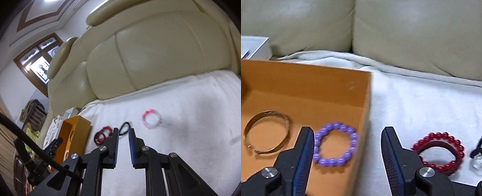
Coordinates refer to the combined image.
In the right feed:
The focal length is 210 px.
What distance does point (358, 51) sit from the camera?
0.402 meters

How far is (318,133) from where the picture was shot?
9.39 inches

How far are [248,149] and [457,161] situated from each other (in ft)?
0.801

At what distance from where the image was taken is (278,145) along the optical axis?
0.225m

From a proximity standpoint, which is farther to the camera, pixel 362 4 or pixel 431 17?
pixel 362 4

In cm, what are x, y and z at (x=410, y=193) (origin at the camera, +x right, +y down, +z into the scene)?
(2.0, 3.9, 7.9)

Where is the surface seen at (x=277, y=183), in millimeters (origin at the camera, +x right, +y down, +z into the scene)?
(-32, 34, 73)

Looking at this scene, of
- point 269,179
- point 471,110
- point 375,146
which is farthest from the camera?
point 471,110

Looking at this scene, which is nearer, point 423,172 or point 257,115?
point 423,172

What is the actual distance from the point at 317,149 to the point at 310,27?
255mm

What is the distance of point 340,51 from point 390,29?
110 millimetres

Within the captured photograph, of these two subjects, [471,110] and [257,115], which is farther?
[471,110]

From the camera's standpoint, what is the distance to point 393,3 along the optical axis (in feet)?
1.170

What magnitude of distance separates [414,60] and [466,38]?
0.329 ft

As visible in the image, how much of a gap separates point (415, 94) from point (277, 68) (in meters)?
0.204

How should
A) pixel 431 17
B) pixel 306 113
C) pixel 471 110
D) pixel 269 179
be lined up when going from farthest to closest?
pixel 431 17
pixel 471 110
pixel 306 113
pixel 269 179

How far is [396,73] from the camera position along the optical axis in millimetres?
366

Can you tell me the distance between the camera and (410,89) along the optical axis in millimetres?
329

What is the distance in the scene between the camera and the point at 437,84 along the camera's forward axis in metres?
0.345

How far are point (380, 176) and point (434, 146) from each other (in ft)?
0.250

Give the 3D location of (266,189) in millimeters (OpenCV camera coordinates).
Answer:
(-34, 35, 68)

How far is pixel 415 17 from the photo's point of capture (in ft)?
1.139

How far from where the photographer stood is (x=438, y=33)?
1.109 feet
